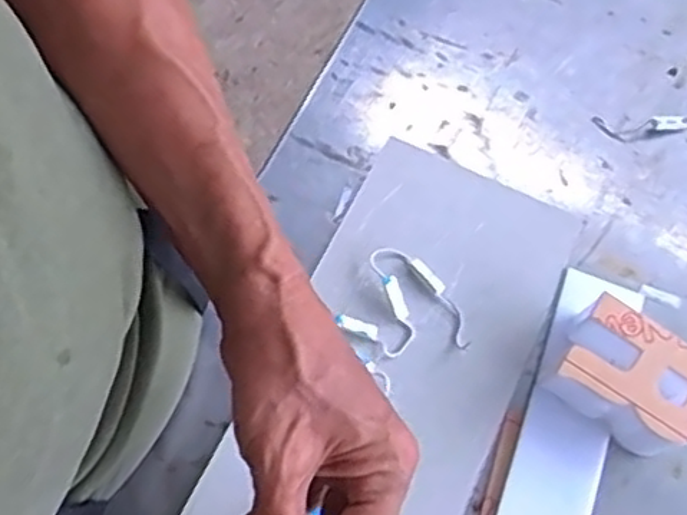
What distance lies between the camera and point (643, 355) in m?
0.464

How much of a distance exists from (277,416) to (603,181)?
314 mm

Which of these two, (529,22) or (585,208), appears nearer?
(585,208)

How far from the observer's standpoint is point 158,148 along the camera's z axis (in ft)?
1.160

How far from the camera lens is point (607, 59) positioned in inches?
23.11

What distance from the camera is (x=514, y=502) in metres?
0.472

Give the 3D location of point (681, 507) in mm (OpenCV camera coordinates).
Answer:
(192, 142, 475)

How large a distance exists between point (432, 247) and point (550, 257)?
0.075m

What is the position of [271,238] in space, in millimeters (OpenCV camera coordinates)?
(-30, -8, 353)

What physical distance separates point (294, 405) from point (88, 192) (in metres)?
0.116

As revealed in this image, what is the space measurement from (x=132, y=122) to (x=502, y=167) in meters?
0.274

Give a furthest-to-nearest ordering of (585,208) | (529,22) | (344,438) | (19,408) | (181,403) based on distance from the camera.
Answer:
(529,22) → (585,208) → (181,403) → (344,438) → (19,408)

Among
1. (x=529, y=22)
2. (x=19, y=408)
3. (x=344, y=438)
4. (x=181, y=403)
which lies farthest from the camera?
(x=529, y=22)

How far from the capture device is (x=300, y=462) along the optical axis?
0.330 metres

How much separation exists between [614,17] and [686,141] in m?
0.104

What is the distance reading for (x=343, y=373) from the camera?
34.7cm

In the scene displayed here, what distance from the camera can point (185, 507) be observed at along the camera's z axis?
46.1 cm

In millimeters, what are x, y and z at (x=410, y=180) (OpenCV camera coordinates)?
(44, -50, 546)

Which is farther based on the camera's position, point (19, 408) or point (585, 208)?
point (585, 208)

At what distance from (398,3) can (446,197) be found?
15.8 cm

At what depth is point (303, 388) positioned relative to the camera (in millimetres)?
334

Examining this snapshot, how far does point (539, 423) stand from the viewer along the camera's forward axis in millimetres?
485

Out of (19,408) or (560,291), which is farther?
(560,291)
